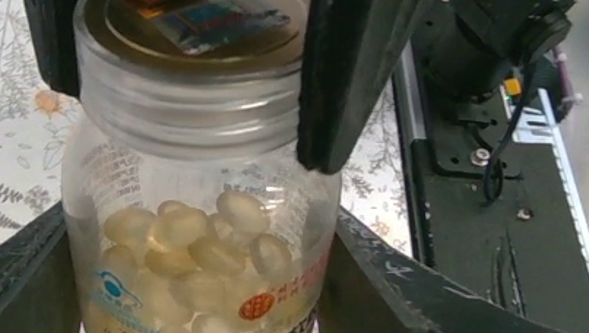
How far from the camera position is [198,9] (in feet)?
0.296

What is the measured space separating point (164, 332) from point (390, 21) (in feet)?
0.204

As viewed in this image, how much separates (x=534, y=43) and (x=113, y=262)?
411mm

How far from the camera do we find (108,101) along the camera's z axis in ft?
0.275

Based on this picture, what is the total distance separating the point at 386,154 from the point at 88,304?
0.415 meters

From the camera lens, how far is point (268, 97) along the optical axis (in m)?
0.085

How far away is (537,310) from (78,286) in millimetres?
420

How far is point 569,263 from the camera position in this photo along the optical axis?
1.630 feet

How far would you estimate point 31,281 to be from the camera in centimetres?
9.2

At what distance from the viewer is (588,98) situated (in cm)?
59.0

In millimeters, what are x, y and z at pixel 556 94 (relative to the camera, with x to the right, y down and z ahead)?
(225, -64, 579)

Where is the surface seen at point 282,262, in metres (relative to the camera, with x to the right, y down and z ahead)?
(-0.002, 0.015, 0.103)

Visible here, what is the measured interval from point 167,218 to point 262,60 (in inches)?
1.13

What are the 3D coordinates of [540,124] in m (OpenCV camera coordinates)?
(0.204, -0.036, 0.559)

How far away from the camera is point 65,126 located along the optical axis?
1.506 ft

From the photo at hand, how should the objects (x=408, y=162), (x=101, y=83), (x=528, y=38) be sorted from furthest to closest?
(x=408, y=162)
(x=528, y=38)
(x=101, y=83)

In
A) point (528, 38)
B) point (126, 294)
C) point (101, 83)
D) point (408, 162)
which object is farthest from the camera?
point (408, 162)

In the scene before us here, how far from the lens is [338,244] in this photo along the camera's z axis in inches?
4.65

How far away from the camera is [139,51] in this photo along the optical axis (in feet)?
0.268

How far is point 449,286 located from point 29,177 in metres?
0.399

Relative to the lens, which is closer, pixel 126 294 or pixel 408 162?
pixel 126 294

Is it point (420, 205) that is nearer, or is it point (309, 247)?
point (309, 247)

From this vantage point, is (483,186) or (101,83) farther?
(483,186)
